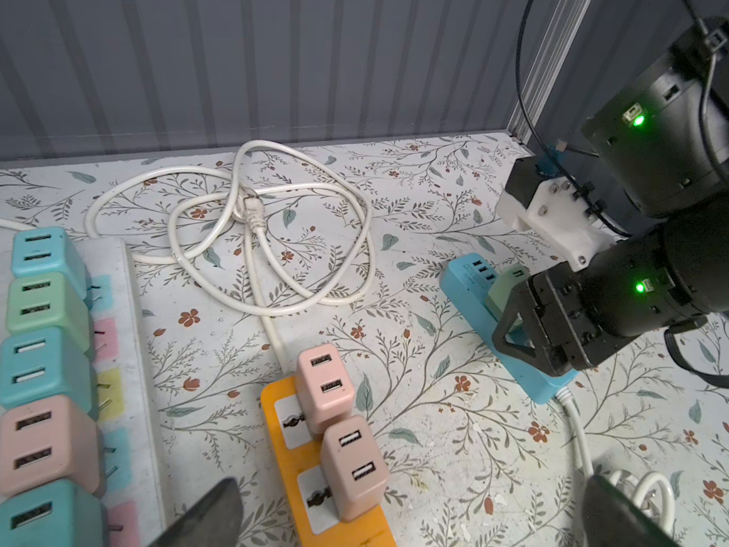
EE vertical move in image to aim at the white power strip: down
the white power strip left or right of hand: left
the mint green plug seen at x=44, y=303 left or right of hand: left
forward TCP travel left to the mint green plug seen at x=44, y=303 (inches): 4.8
